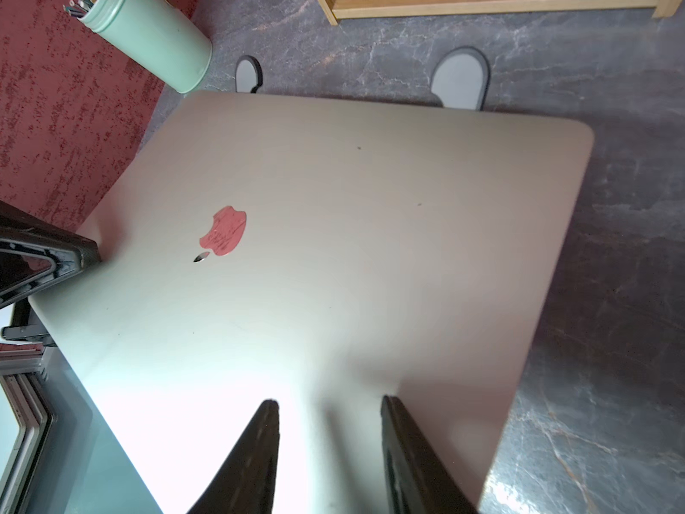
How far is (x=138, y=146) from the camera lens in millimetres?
614

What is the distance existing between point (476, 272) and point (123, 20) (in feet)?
1.84

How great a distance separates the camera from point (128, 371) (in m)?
0.15

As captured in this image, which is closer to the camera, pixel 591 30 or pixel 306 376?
pixel 306 376

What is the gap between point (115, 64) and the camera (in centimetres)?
53.5

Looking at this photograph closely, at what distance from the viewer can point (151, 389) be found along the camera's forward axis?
0.451ft

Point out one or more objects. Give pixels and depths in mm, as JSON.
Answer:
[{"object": "lid", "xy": [343, 223], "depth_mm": 142}]

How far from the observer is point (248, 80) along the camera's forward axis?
23.9 cm

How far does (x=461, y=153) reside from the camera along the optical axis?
0.456ft

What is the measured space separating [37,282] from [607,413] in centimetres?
38.2

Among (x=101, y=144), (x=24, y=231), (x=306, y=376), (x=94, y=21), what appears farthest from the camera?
(x=101, y=144)

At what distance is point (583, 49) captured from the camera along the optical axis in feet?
0.81

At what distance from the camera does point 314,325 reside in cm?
12.4

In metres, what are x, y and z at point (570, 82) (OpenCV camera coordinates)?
(0.188, -0.134, 0.247)

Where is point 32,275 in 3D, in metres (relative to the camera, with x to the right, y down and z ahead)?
(-0.199, 0.011, 0.173)

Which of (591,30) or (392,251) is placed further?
(591,30)

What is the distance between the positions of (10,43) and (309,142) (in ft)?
2.02

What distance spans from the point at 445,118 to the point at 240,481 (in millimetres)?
163
